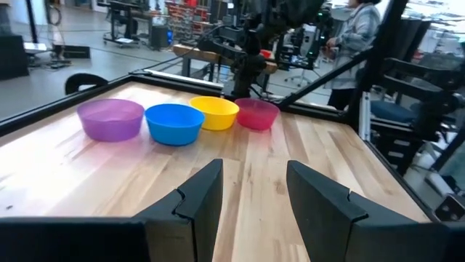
Should someone behind the camera, looking the same way, grab the purple bowl at (104, 129) with their left or right hand if they want to reach across their body?
A. right
B. left
A
Which border of the image, right or left, is farther from the purple bowl at (104, 129)?
A. left
B. right
B
